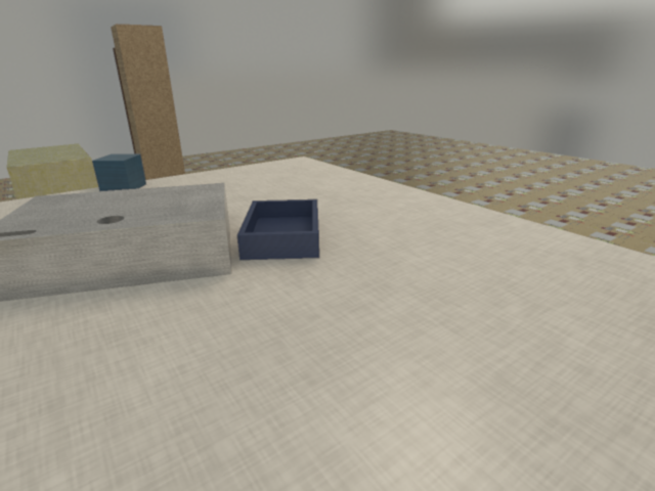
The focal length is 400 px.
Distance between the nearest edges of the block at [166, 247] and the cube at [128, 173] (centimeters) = 18.9 cm
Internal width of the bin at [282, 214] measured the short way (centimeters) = 6.6 cm
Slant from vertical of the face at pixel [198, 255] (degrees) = 0°
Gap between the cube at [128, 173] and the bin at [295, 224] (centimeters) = 25.2 cm
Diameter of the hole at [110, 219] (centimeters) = 2.2 cm
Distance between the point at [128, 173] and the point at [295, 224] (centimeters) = 31.6 cm
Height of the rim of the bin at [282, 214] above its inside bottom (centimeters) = 2.0 cm
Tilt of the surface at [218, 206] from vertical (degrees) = 89°
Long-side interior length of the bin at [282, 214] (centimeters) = 9.9 cm
